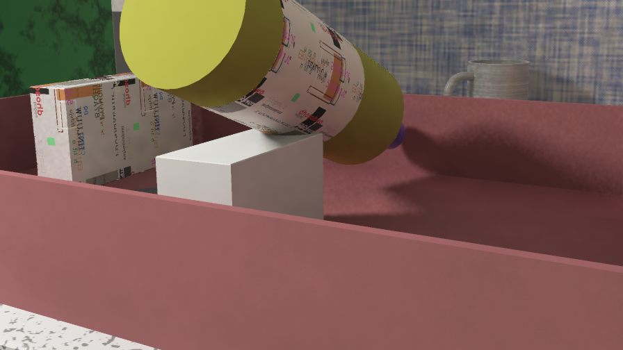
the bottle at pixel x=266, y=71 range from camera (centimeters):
44.0
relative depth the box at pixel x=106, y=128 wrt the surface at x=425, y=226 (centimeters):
13.3
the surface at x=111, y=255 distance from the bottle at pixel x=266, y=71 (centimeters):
14.1
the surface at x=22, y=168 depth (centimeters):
73.9
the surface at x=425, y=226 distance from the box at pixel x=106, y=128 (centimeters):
30.5
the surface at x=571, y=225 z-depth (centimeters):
54.1
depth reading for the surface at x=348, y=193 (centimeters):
63.8
